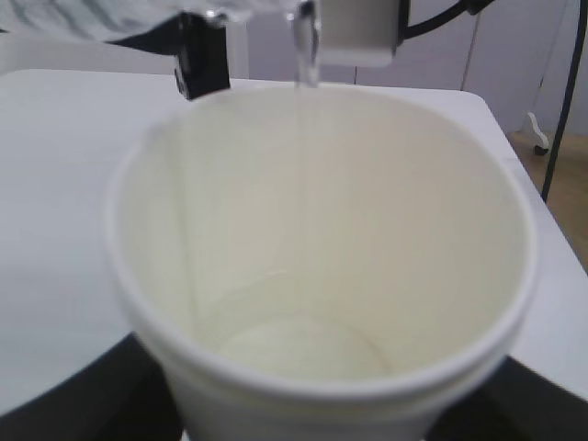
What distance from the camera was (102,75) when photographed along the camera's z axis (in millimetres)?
667

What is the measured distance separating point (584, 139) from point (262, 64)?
146.7cm

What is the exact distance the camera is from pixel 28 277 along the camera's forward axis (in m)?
0.316

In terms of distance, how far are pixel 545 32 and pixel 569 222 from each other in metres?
0.777

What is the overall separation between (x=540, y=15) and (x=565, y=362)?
1.862m

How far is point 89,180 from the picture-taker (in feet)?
1.389

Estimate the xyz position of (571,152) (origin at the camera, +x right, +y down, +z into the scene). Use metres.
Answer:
(1.177, -0.226, 1.933)

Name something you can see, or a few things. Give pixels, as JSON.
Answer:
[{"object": "little water", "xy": [303, 349]}]

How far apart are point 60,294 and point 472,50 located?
1847 mm

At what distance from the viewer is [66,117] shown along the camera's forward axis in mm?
545

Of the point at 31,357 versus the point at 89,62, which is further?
the point at 89,62

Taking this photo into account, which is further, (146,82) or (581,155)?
(581,155)

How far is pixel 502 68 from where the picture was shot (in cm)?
185.2

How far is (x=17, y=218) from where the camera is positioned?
1.227 feet

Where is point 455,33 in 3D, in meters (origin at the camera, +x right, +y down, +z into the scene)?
(0.619, -0.660, 1.749)

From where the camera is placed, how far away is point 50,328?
0.281 m

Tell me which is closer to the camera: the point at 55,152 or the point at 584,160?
the point at 55,152

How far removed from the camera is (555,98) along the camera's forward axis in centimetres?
192.7
